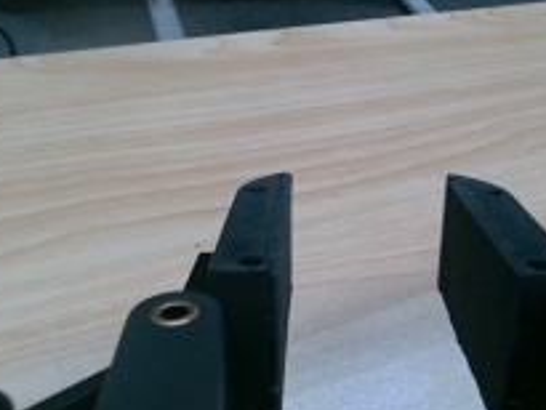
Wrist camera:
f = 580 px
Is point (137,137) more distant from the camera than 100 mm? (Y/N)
Y
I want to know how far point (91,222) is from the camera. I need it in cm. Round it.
22
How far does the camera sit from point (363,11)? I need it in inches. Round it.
65
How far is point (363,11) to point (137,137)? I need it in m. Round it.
1.53
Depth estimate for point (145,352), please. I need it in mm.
64
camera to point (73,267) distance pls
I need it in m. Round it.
0.21
